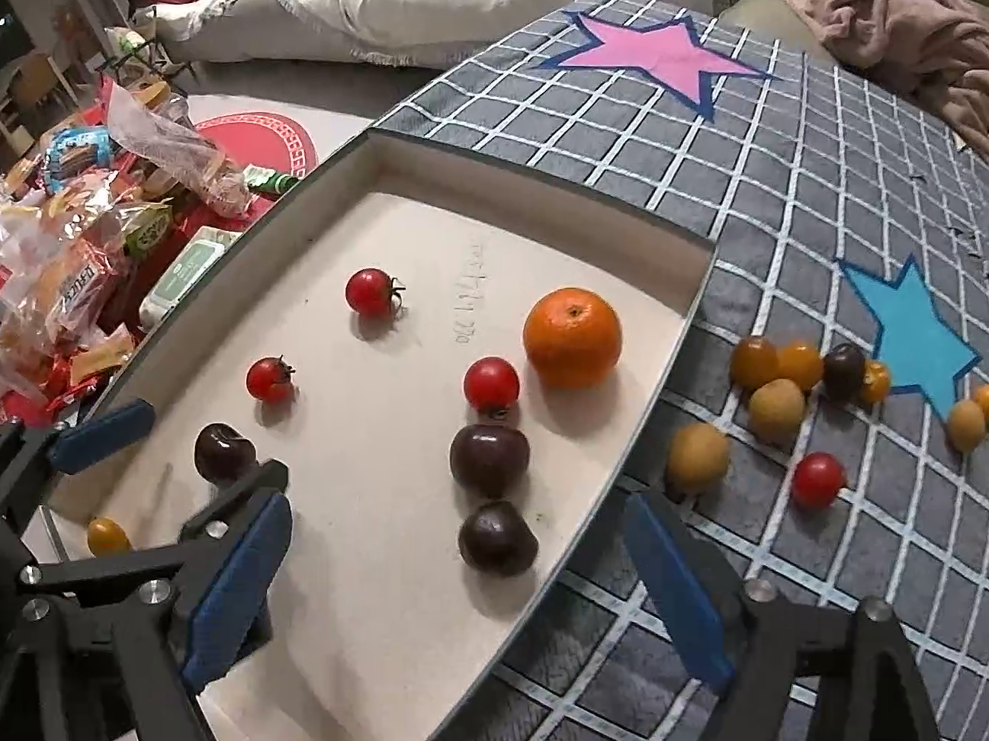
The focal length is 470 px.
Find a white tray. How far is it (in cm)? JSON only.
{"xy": [388, 630], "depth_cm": 15.4}
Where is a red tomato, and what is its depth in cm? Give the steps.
Position in the image: (489, 383)
Edge pixels: (471, 365), (511, 405)
Apparent span = √((511 - 471)² + (405 - 365)²) = 57 px
Real span ≈ 2.1 cm
Distance from the camera = focal length · real span / apparent span = 470 · 2.1 / 57 = 17.3 cm
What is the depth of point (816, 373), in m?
0.160
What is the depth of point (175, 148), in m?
0.499
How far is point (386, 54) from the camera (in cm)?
111.4
